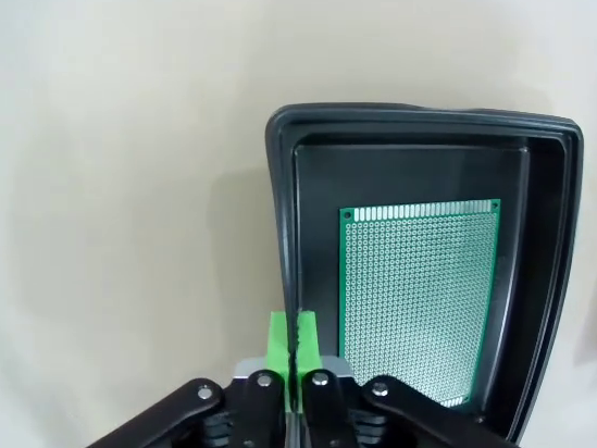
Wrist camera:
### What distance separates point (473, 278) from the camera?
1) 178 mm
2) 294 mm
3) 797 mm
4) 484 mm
1

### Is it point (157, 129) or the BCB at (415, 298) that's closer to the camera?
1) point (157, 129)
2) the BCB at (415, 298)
1

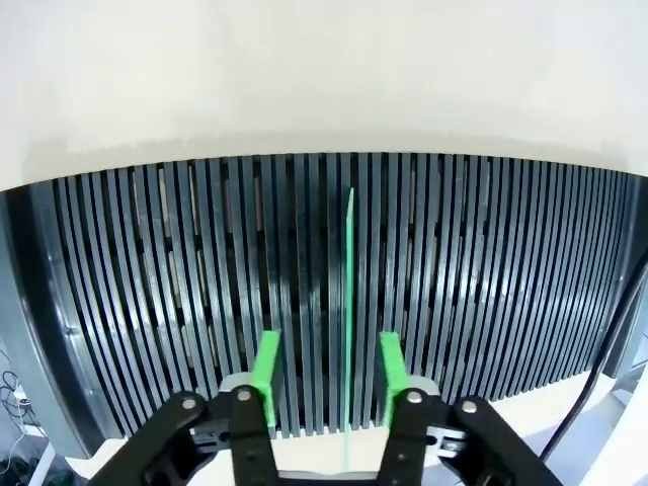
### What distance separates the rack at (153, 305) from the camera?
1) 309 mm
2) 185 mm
2

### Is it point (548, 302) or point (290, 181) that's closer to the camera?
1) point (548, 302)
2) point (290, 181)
2

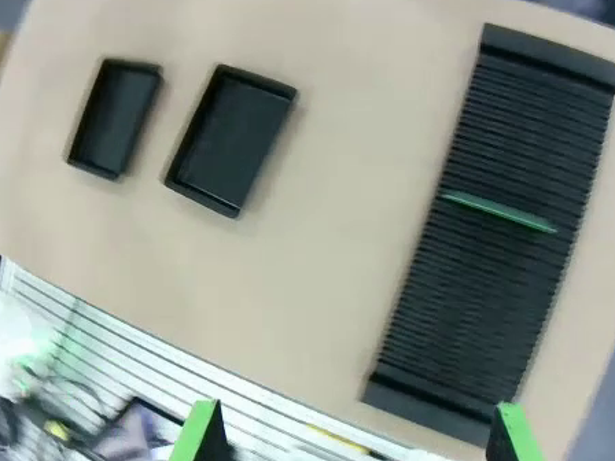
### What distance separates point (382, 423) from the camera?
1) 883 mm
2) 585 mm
2

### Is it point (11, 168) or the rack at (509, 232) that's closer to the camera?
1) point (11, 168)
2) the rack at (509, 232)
2

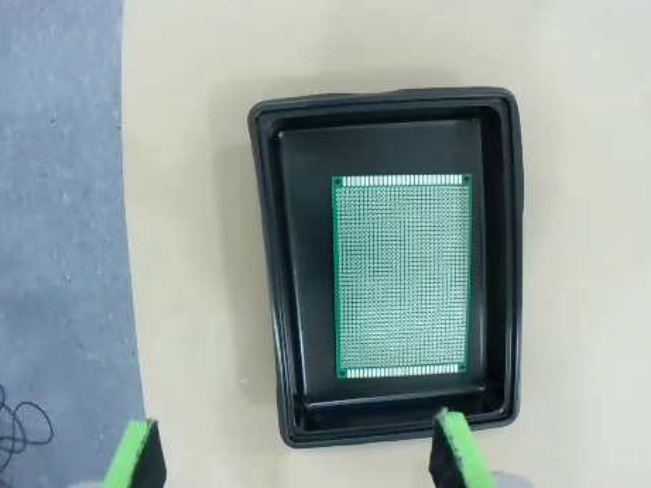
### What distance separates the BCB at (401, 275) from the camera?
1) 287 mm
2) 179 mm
1

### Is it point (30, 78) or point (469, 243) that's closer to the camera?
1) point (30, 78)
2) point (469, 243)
2

